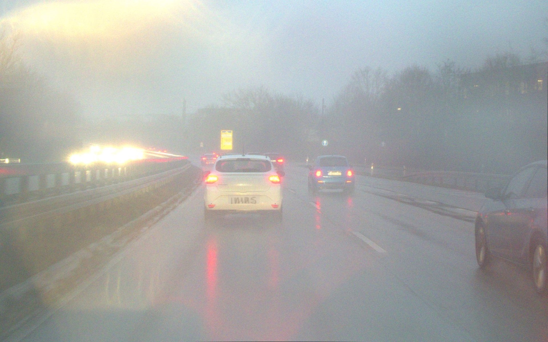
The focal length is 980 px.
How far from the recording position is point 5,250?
13.6 metres

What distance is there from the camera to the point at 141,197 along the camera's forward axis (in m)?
29.3

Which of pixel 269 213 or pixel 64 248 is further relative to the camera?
pixel 269 213

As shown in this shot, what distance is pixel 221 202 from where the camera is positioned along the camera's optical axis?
795 inches

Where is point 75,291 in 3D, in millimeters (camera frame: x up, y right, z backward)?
(-1367, -2177, -10805)

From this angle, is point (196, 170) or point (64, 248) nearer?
point (64, 248)

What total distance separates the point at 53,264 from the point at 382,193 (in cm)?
2415

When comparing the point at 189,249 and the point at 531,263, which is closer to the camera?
the point at 531,263

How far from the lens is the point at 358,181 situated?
119ft

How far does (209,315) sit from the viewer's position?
20.0 metres

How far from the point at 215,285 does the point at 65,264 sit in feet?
24.5

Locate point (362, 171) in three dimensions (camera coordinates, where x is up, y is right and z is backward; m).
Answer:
(-0.13, 3.36, -36.44)

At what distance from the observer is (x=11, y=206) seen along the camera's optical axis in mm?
13329

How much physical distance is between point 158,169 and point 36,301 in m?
26.4

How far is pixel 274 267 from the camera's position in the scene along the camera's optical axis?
20.2 m

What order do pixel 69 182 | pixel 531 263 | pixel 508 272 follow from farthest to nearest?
pixel 69 182, pixel 508 272, pixel 531 263

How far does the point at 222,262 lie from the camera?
2014cm

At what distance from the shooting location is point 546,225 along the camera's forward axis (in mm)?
9303

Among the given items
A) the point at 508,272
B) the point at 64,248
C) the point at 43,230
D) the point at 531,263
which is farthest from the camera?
the point at 43,230

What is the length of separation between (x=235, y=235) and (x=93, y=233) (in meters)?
3.56

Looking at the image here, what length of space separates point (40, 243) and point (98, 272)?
266cm

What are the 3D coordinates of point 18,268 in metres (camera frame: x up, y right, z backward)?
(-1.25, -3.13, -12.09)

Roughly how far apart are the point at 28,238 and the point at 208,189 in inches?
227
